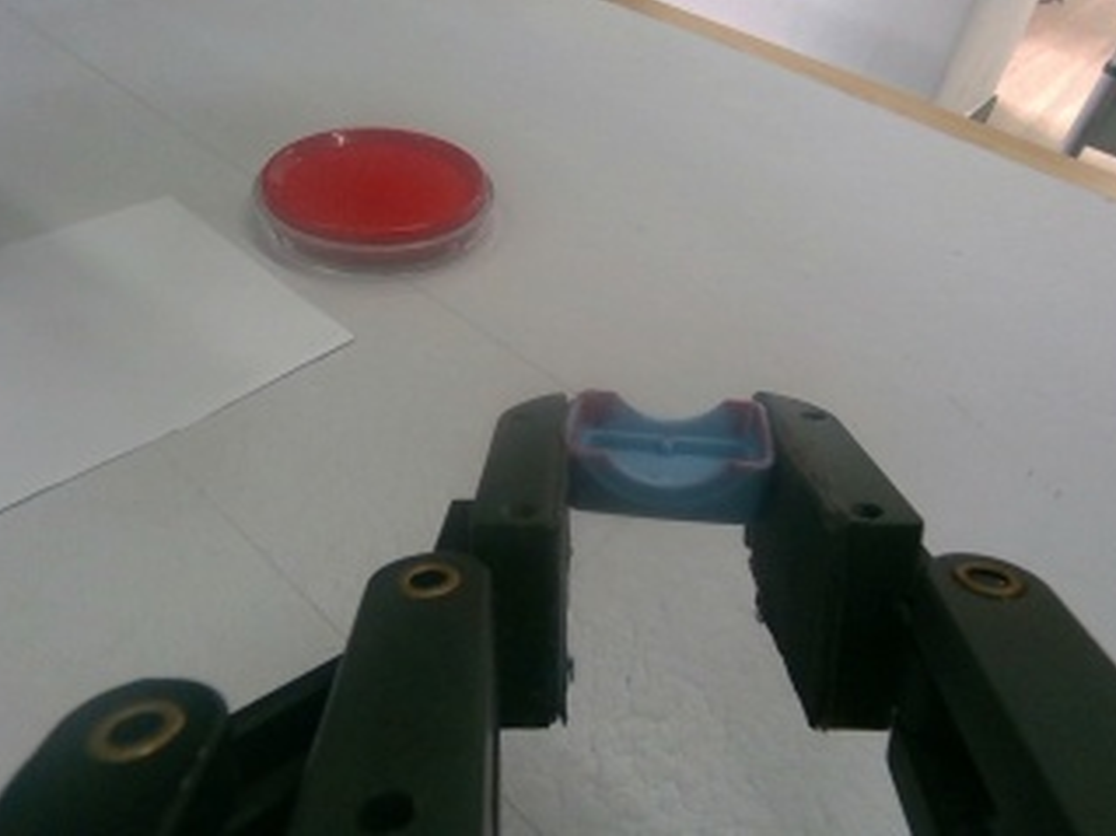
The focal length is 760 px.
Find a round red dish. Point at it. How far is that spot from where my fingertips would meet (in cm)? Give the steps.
Where the fingertips would meet: at (653, 459), depth ~ 11.2 cm
Round red dish: at (376, 197), depth ~ 25.6 cm
Ahead = object depth - fingertip depth = 25.6 - 11.2 = 14.4 cm
Right of the fingertips ~ -8.2 cm
Down from the fingertips ~ -8.0 cm
Distance = sqrt(ahead**2 + right**2 + down**2) = sqrt(14.4**2 + (-8.2)**2 + (-8.0)**2) = 18.4 cm
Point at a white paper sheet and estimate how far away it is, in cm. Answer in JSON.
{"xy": [57, 348], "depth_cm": 20.5}
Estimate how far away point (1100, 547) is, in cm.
20.1
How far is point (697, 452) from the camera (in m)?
0.08
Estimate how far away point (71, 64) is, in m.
0.33
